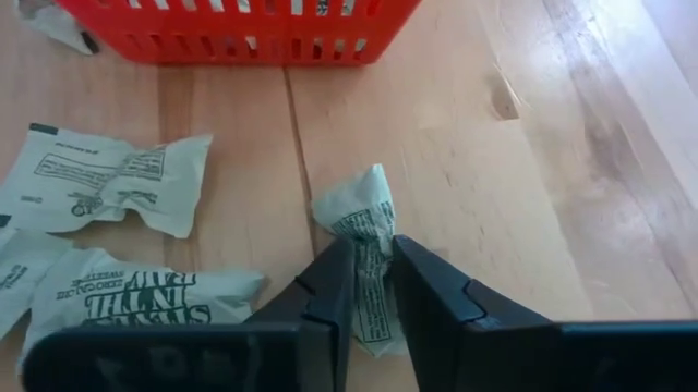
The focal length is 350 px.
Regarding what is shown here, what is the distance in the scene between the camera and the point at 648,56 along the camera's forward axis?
0.158m

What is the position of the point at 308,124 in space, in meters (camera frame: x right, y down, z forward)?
(-0.013, -0.024, 0.123)

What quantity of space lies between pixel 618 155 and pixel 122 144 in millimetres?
179

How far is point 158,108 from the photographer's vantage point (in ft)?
0.387

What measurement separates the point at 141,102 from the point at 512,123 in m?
0.133

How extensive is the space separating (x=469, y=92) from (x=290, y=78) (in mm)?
69

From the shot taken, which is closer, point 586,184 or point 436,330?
point 436,330

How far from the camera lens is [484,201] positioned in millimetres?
123

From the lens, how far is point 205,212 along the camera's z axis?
109 millimetres

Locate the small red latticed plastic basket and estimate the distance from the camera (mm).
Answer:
(241, 26), 102 mm

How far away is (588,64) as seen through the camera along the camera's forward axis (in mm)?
151

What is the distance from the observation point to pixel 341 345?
67 mm

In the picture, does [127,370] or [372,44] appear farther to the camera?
[372,44]

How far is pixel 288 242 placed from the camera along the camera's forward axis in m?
0.109

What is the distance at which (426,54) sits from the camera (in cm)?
14.1

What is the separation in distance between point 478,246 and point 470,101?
0.056 m

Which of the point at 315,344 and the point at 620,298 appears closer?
the point at 315,344

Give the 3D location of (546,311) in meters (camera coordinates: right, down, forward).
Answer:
(0.064, 0.038, 0.113)
